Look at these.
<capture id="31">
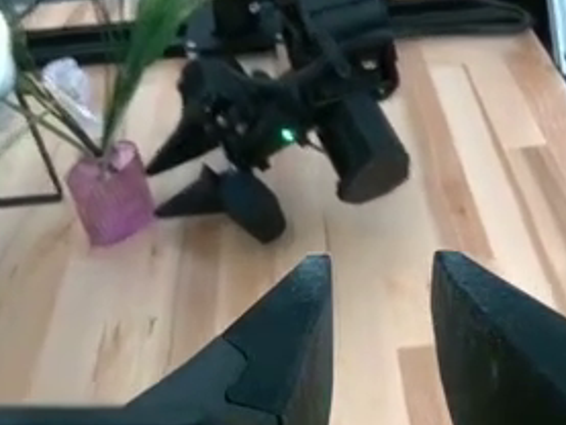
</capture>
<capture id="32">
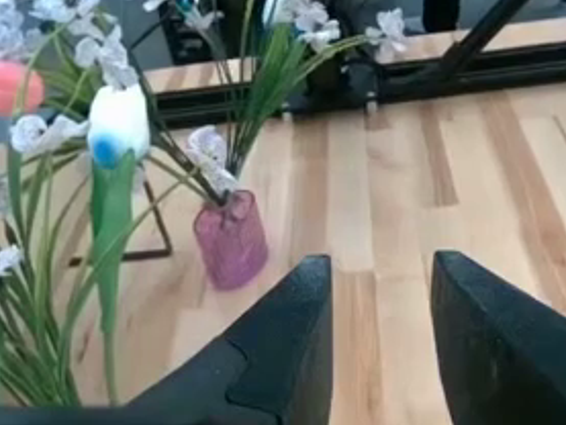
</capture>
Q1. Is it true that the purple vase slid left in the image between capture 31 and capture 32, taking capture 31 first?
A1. No

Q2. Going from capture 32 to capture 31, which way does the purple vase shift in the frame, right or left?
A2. Left

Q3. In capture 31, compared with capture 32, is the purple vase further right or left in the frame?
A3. Left

